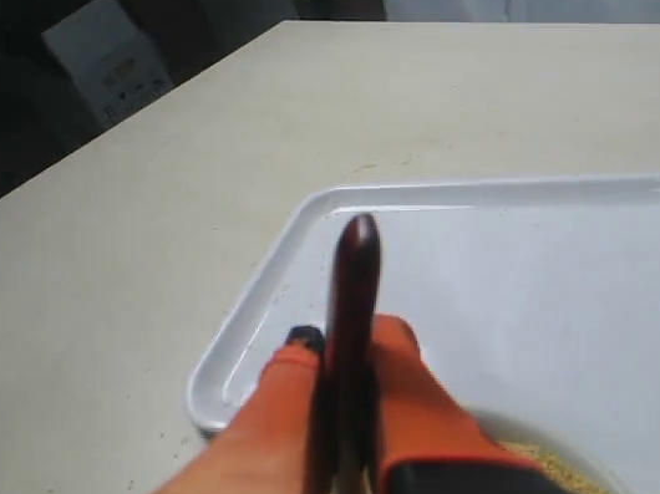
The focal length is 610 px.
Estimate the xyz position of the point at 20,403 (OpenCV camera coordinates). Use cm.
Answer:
(-18.5, 9.3, 38.1)

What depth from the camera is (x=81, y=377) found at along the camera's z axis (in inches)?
14.99

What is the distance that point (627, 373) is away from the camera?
266mm

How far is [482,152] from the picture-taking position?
1.404ft

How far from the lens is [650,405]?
0.253 meters

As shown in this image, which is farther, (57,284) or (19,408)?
(57,284)

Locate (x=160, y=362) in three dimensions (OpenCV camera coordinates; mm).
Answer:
(-99, 67, 368)

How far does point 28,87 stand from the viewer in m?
1.468

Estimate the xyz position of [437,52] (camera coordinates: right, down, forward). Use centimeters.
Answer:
(10.4, -18.8, 58.2)

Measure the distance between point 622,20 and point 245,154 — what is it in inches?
16.89

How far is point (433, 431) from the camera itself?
80 mm

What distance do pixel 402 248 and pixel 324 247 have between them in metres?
0.054

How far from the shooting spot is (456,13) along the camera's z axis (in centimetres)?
76.5

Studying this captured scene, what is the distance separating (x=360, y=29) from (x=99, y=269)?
0.411 meters

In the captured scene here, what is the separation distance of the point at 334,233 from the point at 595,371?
0.190 meters

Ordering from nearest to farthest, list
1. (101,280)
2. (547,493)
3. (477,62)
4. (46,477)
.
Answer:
(547,493) → (46,477) → (101,280) → (477,62)

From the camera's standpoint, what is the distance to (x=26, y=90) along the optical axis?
4.852ft

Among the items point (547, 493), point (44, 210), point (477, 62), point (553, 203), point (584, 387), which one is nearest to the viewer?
point (547, 493)

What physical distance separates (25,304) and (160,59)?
1092mm

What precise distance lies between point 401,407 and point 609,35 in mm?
509

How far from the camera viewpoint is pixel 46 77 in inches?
53.67

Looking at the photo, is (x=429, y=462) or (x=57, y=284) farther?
(x=57, y=284)
